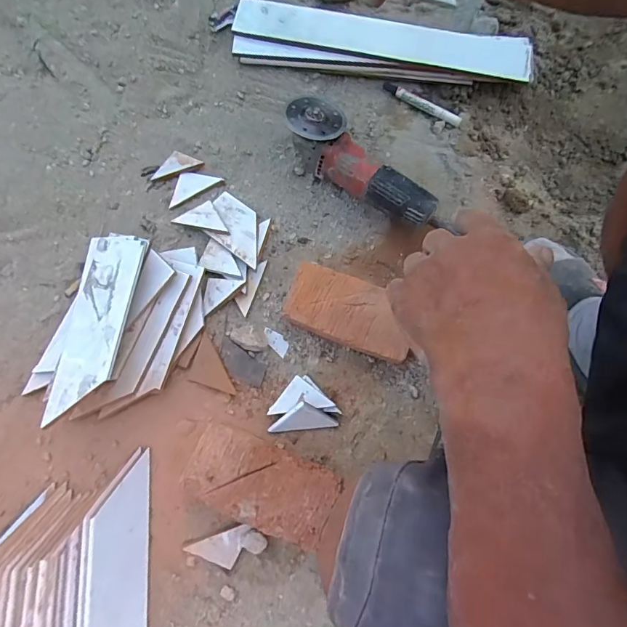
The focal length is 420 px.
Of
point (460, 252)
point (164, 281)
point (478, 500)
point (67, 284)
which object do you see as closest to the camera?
point (478, 500)

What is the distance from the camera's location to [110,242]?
0.560 metres

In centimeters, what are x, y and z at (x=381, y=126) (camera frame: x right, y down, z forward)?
(11.7, -32.1, 69.6)

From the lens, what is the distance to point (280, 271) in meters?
0.645

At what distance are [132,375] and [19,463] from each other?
202 mm

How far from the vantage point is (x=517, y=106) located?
710mm

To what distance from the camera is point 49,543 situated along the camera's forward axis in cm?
51.5

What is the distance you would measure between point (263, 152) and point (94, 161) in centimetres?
27.9

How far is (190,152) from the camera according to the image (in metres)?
0.680

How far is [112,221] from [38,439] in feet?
1.105

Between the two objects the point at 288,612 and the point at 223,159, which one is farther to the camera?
the point at 223,159

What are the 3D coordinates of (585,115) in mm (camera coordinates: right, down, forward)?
(480, -352, 719)

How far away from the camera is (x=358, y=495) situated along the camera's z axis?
24.2 cm

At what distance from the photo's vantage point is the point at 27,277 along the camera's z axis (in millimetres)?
645

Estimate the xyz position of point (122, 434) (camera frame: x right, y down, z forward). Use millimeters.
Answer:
(-266, 165, 594)

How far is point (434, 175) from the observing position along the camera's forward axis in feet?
2.230

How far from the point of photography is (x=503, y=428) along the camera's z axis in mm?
174

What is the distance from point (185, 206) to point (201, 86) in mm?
231

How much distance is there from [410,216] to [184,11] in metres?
0.554

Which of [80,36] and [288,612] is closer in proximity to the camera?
[288,612]

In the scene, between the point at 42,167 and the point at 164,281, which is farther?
the point at 42,167

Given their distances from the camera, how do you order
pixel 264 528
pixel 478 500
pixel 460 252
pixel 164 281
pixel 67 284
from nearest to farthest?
pixel 478 500
pixel 460 252
pixel 264 528
pixel 164 281
pixel 67 284

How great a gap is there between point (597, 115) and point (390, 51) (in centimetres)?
38.1
